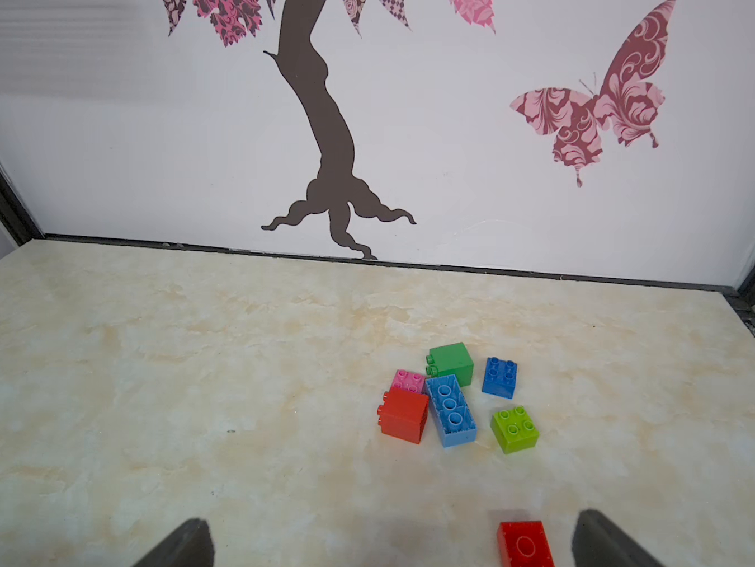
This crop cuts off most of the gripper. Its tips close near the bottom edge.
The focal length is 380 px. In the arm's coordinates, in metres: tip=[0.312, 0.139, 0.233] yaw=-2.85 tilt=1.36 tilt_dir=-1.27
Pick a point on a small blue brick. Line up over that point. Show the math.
Small blue brick: at (501, 371)
Where the gripper would land: below the picture
Error right in the picture ≈ 0.103 m
Error up in the picture ≈ 0.243 m
Picture right, in the arm's axes = (cos(yaw), sin(yaw)) = (cos(-2.85), sin(-2.85)) = (-0.958, -0.287)
Picture up, in the arm's axes = (-sin(yaw), cos(yaw)) = (0.287, -0.958)
Move = error right × picture right + error up × picture up = 0.103 × (-0.958, -0.287) + 0.243 × (0.287, -0.958) = (-0.029, -0.262) m
Goal = tip + move = (0.312, 0.139) + (-0.029, -0.262) = (0.283, -0.123) m
Length of the move = √((-0.029)² + (-0.262)²) = 0.264 m
Lined up before moving (within 0.02 m)? 0.264 ≥ 0.02, so no
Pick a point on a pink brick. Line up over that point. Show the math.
Pink brick: at (412, 381)
Where the gripper would land: below the picture
Error right in the picture ≈ 0.007 m
Error up in the picture ≈ 0.230 m
Picture right, in the arm's axes = (cos(yaw), sin(yaw)) = (cos(-2.85), sin(-2.85)) = (-0.958, -0.287)
Picture up, in the arm's axes = (-sin(yaw), cos(yaw)) = (0.287, -0.958)
Move = error right × picture right + error up × picture up = 0.007 × (-0.958, -0.287) + 0.230 × (0.287, -0.958) = (0.059, -0.222) m
Goal = tip + move = (0.312, 0.139) + (0.059, -0.222) = (0.371, -0.083) m
Length of the move = √(0.059² + (-0.222)²) = 0.230 m
Lined up before moving (within 0.02 m)? 0.230 ≥ 0.02, so no
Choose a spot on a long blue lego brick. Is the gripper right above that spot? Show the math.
Long blue lego brick: at (457, 427)
Where the gripper would land: below the picture
Error right in the picture ≈ 0.047 m
Error up in the picture ≈ 0.179 m
Picture right, in the arm's axes = (cos(yaw), sin(yaw)) = (cos(-2.85), sin(-2.85)) = (-0.958, -0.287)
Picture up, in the arm's axes = (-sin(yaw), cos(yaw)) = (0.287, -0.958)
Move = error right × picture right + error up × picture up = 0.047 × (-0.958, -0.287) + 0.179 × (0.287, -0.958) = (0.006, -0.185) m
Goal = tip + move = (0.312, 0.139) + (0.006, -0.185) = (0.318, -0.046) m
Length of the move = √(0.006² + (-0.185)²) = 0.185 m
Lined up (within 0.02 m)? 0.185 ≥ 0.02, so no
